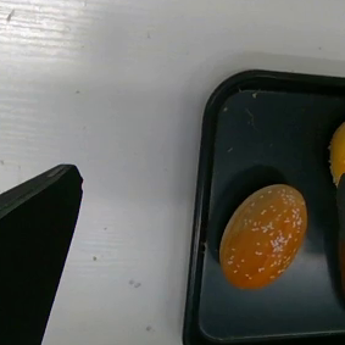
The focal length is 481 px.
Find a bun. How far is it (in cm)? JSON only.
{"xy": [263, 234], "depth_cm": 34.0}
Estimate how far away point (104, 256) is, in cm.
35.5
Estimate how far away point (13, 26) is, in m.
0.310
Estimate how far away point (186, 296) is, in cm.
37.8
